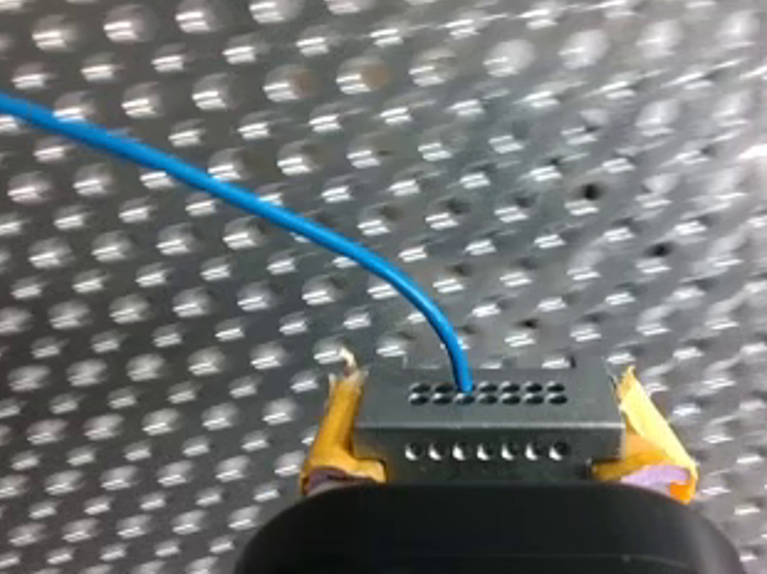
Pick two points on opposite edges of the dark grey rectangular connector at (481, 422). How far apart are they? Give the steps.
Physical size ~ 4.3 cm
Edge pixels: (357, 424), (621, 421)
Size in the image = sqrt((621 - 357)**2 + (424 - 421)**2) = 264 px
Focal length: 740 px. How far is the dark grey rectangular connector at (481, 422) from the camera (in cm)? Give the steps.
Distance from the camera = focal length * physical size / size in the image = 740 * 4.3 / 264 = 12.1 cm
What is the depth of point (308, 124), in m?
0.208
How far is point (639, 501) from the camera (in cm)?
8.6
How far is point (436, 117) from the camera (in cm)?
20.6
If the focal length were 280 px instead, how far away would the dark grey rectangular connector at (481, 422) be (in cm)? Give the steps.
Distance from the camera = focal length * physical size / size in the image = 280 * 4.3 / 264 = 4.6 cm
